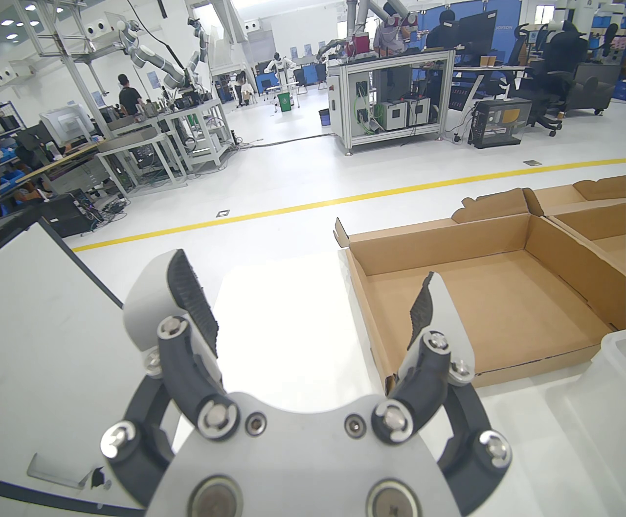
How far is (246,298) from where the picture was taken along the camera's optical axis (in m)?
0.427

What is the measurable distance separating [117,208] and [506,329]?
386.5cm

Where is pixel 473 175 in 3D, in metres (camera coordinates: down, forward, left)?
(-0.781, 2.040, -1.515)

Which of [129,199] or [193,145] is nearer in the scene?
[129,199]

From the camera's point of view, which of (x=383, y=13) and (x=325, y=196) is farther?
(x=383, y=13)

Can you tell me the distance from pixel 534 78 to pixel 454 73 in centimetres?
86.3

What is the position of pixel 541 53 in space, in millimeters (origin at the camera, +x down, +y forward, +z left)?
(-2284, 2192, -2589)

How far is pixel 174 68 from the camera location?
106.72 inches

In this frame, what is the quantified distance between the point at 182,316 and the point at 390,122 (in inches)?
128.99

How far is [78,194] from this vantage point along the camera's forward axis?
2.515m

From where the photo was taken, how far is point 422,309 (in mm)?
103

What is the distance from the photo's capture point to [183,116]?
3.047m

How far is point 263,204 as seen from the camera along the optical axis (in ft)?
7.533

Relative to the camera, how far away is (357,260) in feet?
1.317

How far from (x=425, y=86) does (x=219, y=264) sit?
3304 mm

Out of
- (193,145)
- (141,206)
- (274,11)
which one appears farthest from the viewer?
(274,11)

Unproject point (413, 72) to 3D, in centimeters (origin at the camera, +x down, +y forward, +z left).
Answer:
(-257.2, 303.8, -146.7)

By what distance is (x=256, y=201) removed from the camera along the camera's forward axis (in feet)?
7.784

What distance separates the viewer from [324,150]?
3.174 metres

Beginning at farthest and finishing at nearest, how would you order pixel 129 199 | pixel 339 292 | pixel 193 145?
pixel 193 145 → pixel 129 199 → pixel 339 292

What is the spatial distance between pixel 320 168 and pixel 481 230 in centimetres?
255.7

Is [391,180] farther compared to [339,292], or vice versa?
[391,180]

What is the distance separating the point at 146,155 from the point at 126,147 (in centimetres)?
48.4
